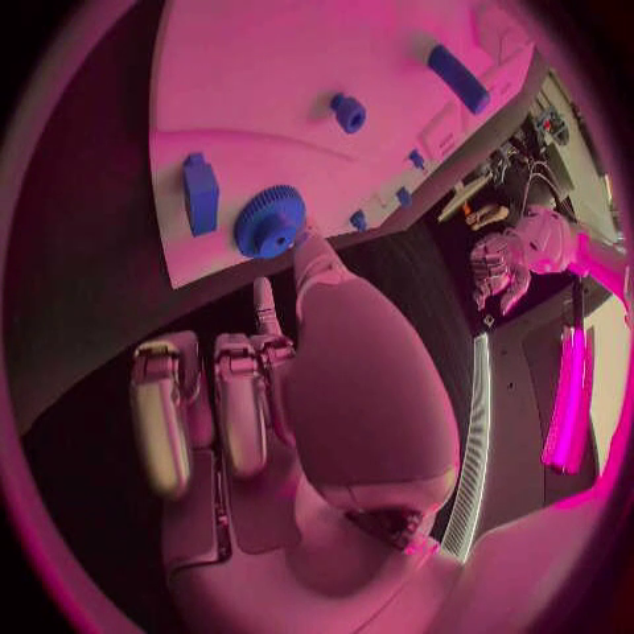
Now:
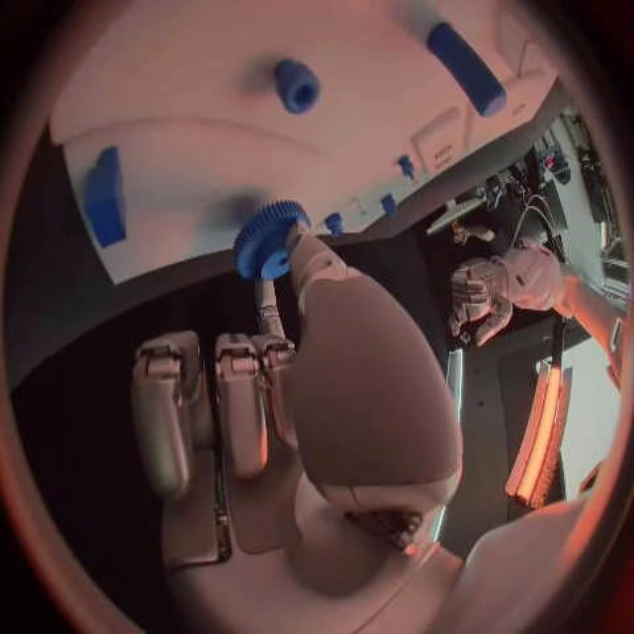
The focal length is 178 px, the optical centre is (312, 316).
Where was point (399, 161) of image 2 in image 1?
[410, 156]
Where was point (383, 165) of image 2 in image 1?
[397, 162]
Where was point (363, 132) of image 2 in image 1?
[383, 138]
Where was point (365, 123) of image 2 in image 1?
[384, 131]
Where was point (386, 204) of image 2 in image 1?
[401, 196]
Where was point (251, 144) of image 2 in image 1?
[304, 156]
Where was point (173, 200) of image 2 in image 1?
[240, 203]
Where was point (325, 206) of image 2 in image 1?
[351, 205]
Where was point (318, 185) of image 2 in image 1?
[348, 186]
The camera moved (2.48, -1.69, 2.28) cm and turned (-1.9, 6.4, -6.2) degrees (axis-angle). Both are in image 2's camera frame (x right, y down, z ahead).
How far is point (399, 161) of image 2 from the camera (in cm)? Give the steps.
Same point in image 1: (410, 156)
Lens distortion: too large to triangulate
Depth ≈ 14.7 cm
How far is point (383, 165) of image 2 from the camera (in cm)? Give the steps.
Same point in image 1: (397, 162)
Lens distortion: too large to triangulate
Depth ≈ 14.8 cm
